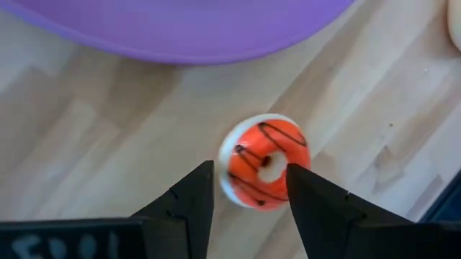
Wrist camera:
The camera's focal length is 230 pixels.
Give me the side offset to the small orange donut at (x=263, y=160), measured from the fingertips. (Unit: millimeters) A rough figure will do. Just the number. Positive means right. 6
The small orange donut at (x=263, y=160): how far in front of the fingers, along the direction the hand points in millimeters? A rough figure will do. Just the number. 11
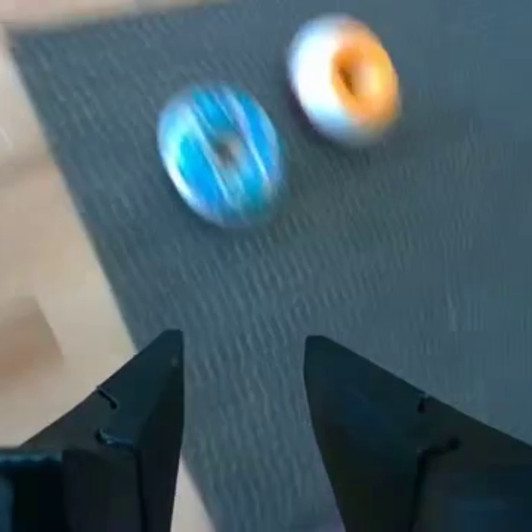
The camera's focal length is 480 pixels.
Give me the side offset to the orange donut at (x=348, y=74), measured from the fingertips. (Unit: millimeters) A rough figure will do. Just the number. Positive means right. 55
The orange donut at (x=348, y=74): how far in front of the fingers, along the direction the hand points in millimeters? A rough figure will do. Just the number. 145
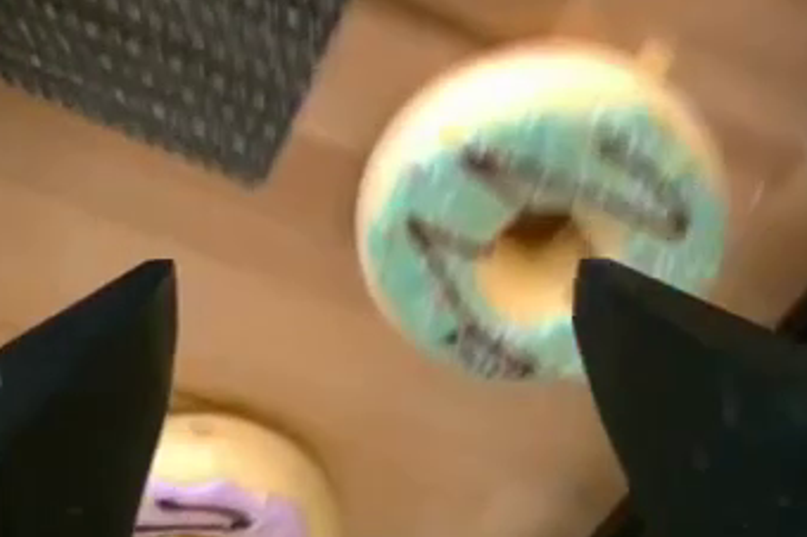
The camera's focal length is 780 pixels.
Give me the side offset to the green donut at (x=539, y=243), measured from the fingertips. (Unit: millimeters) A rough figure will do. Just the number. Use signs: + is right. 41
The green donut at (x=539, y=243): how far in front of the fingers, along the direction the hand points in millimeters? A rough figure will do. Just the number. 73
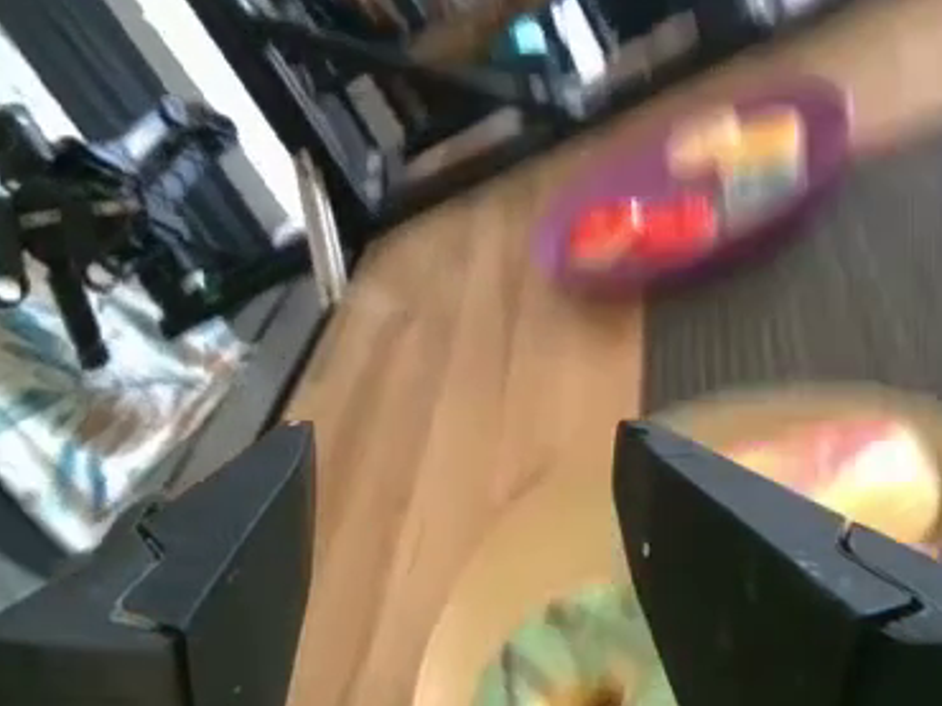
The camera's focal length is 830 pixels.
Give me the side offset to the green donut at (x=574, y=686), measured from the fingertips. (Unit: millimeters) A rough figure will do. Just the number. Count right as positive. 38
The green donut at (x=574, y=686): how far in front of the fingers, along the direction the hand points in millimeters? A rough figure will do. Just the number. 92
